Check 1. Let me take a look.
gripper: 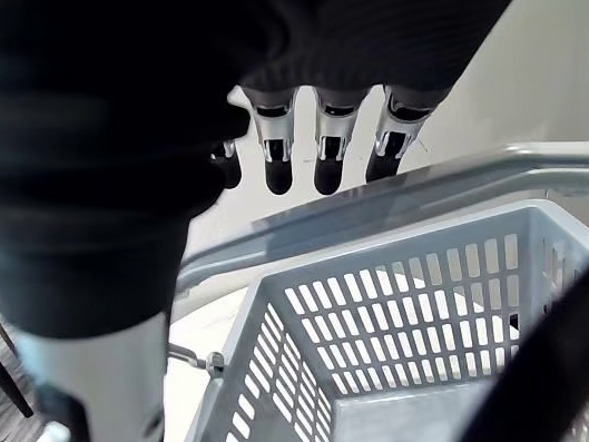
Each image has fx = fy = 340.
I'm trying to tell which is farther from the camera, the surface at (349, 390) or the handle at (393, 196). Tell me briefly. The surface at (349, 390) is further.
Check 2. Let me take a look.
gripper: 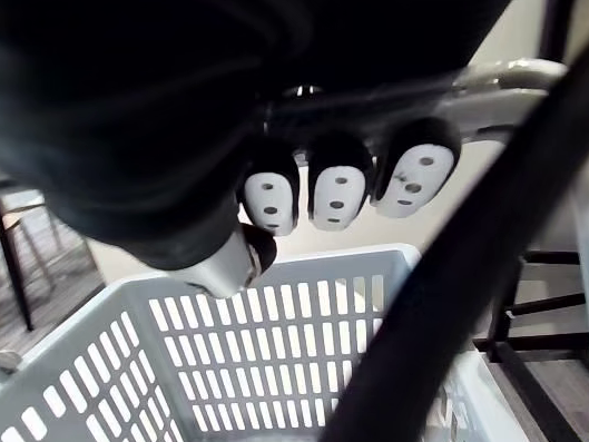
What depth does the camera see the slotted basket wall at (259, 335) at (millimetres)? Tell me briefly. It's 293 millimeters away.
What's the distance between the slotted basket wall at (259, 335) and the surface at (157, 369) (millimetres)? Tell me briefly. My estimate is 101 millimeters.
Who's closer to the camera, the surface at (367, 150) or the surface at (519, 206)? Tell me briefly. Looks like the surface at (519, 206).
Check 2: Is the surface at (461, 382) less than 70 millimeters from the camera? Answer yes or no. No.
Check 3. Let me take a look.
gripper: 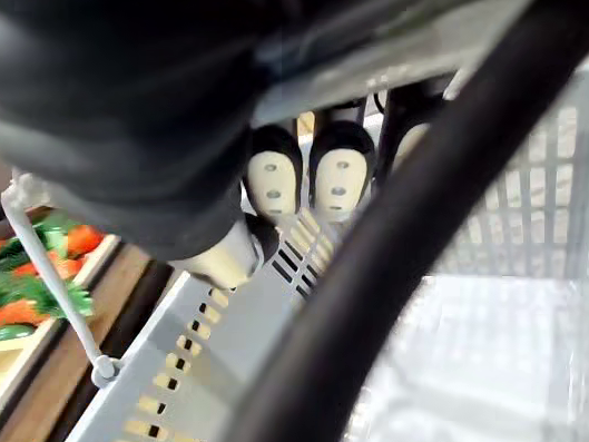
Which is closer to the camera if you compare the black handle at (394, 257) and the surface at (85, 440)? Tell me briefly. The nearer one is the black handle at (394, 257).
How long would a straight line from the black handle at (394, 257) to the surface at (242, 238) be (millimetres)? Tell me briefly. Estimated: 62 millimeters.
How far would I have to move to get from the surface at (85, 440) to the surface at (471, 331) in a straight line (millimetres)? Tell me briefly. Looks like 299 millimeters.
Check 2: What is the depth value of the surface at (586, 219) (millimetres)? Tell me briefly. Its depth is about 72 millimeters.
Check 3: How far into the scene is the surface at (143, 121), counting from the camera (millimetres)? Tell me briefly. The depth is 53 millimeters.
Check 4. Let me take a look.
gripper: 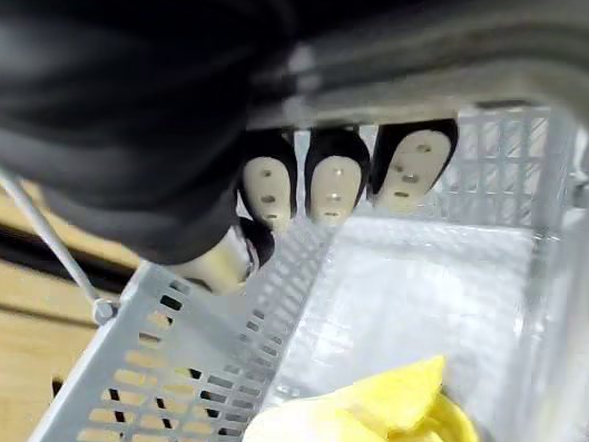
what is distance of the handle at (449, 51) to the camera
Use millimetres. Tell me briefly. The camera is 59 millimeters from the handle at (449, 51).
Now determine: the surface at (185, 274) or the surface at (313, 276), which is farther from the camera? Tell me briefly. The surface at (313, 276) is further.
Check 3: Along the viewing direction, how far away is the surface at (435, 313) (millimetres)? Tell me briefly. The surface at (435, 313) sits about 323 millimeters away.
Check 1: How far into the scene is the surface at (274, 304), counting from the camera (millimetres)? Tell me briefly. I'd estimate 322 millimeters.
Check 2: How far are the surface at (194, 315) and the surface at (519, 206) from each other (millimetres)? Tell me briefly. 279 millimeters or so.
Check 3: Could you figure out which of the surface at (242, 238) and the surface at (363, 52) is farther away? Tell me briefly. The surface at (242, 238), I'd say.
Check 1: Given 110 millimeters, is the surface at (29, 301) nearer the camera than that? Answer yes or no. Yes.
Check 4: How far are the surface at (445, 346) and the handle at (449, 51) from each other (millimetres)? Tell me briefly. roughly 276 millimeters
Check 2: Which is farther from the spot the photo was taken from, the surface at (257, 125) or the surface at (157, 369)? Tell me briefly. That's the surface at (157, 369).
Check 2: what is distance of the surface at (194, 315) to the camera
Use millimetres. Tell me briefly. Roughly 289 millimeters.
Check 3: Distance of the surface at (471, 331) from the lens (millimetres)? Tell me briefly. I'd say 299 millimeters.
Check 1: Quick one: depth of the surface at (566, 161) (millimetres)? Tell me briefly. Somewhere near 98 millimeters.
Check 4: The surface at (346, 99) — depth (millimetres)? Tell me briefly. Maybe 69 millimeters.
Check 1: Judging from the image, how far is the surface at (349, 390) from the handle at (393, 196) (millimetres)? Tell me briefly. 317 millimeters or so.
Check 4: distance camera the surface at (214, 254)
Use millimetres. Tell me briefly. About 87 millimeters from the camera.
